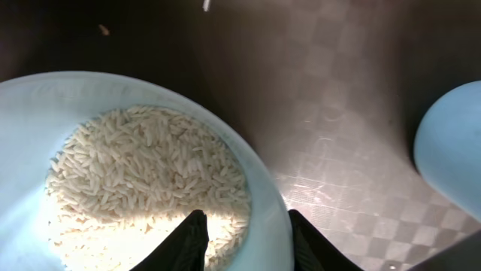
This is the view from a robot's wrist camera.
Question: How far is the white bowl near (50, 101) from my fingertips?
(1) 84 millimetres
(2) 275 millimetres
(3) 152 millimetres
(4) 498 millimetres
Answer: 1

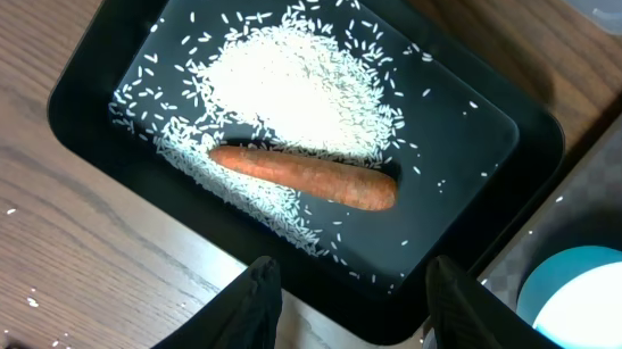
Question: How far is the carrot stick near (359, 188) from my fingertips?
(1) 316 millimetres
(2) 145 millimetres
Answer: 2

